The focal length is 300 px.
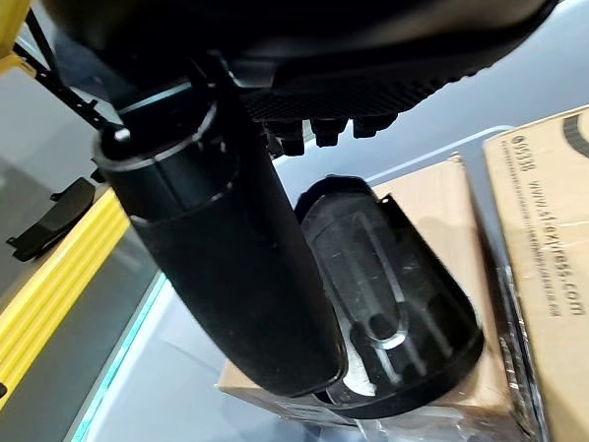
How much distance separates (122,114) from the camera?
5.1cm

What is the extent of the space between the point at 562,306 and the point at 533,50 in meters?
0.235

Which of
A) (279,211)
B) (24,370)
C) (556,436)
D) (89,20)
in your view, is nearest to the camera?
(89,20)

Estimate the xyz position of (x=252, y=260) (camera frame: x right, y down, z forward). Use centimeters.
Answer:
(-0.9, 0.8, 6.1)

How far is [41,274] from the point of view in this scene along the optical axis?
0.416 metres

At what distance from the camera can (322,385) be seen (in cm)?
8.9

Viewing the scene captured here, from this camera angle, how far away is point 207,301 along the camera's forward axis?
6.4 centimetres

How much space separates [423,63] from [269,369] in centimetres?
7.8

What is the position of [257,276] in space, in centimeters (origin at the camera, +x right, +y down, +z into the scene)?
(-0.8, 1.2, 6.3)

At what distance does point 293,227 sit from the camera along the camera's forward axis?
0.070 metres

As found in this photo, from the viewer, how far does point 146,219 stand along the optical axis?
2.16 inches

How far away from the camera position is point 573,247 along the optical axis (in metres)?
0.172

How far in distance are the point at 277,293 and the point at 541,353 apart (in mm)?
165

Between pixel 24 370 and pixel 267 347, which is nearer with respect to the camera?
pixel 267 347

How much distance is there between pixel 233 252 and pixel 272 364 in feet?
0.124

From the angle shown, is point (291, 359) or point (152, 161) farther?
point (291, 359)

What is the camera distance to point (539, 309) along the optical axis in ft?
0.532

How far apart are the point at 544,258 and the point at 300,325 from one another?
0.185 meters

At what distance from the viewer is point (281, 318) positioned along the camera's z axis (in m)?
0.069

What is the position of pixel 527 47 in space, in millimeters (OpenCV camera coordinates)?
(209, -156, 263)

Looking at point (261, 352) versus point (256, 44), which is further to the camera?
point (261, 352)

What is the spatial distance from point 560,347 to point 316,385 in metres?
0.143

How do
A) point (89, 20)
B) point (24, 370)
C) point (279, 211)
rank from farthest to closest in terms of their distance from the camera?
1. point (24, 370)
2. point (279, 211)
3. point (89, 20)
